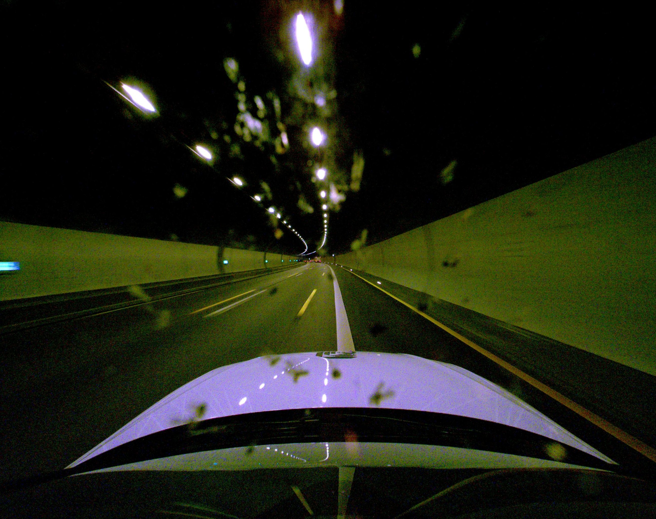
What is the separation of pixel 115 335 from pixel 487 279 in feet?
29.6

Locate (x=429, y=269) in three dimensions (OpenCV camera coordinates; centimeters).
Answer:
(429, 50, 1087)

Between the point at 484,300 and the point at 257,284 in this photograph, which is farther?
the point at 257,284

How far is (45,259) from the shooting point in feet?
35.2

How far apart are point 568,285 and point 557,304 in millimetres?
398

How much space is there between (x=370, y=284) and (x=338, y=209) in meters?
11.6

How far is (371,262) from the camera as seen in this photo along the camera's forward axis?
2651 cm

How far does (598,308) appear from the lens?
153 inches

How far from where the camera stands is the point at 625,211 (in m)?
3.54

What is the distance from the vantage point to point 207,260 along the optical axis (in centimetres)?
2474

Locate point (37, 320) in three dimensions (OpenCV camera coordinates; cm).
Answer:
(-710, 149, 592)

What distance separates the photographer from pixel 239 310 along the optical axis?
766 cm

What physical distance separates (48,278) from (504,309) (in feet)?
56.7

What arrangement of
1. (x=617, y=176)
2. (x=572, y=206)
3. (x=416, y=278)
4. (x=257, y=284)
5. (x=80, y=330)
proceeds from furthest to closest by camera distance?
(x=257, y=284) > (x=416, y=278) > (x=80, y=330) > (x=572, y=206) > (x=617, y=176)

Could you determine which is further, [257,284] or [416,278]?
[257,284]

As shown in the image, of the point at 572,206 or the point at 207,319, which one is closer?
the point at 572,206

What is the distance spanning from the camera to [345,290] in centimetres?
1252

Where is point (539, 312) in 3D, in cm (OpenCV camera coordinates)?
(414, 107, 491)

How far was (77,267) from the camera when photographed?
12.0 m

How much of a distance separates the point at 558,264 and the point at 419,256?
24.6 ft

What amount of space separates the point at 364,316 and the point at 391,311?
1.14 metres

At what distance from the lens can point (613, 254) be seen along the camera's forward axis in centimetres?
375

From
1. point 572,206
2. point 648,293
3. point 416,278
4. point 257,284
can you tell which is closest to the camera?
point 648,293
